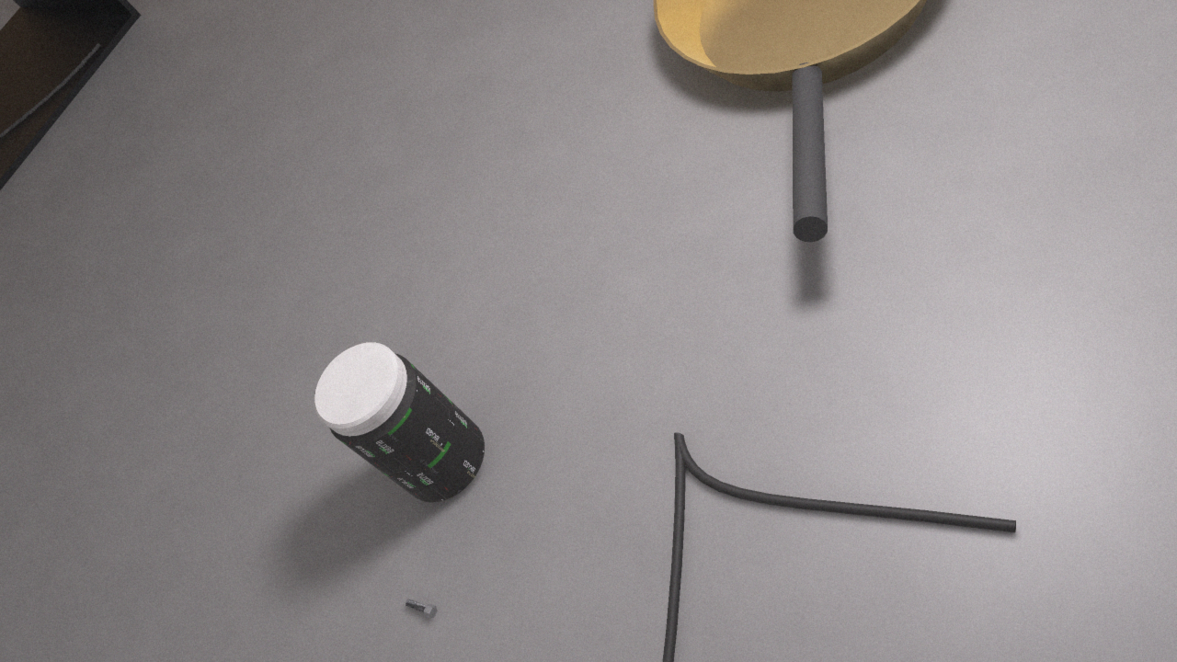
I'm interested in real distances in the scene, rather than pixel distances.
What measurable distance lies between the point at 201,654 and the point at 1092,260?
2.178ft

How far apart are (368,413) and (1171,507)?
0.46 m

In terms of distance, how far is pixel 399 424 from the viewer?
2.159 feet

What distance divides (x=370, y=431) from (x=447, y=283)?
222mm

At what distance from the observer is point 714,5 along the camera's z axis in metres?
0.90

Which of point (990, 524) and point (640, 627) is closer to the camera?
point (990, 524)

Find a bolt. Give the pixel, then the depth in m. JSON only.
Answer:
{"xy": [420, 607], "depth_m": 0.693}

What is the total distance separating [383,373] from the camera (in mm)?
657

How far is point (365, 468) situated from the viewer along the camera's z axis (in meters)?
0.78

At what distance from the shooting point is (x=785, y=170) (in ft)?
2.54

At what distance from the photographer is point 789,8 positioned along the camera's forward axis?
33.73 inches

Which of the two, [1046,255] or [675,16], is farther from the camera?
[675,16]

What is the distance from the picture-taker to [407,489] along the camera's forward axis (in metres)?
0.72

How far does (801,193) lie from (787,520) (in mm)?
207

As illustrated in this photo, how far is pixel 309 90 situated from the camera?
1084 millimetres

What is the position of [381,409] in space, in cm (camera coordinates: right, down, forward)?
(-12.9, 4.9, 64.6)

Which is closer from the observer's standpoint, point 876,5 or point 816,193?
point 816,193

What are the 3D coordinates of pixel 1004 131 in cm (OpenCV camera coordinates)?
(28.7, -13.7, 71.4)
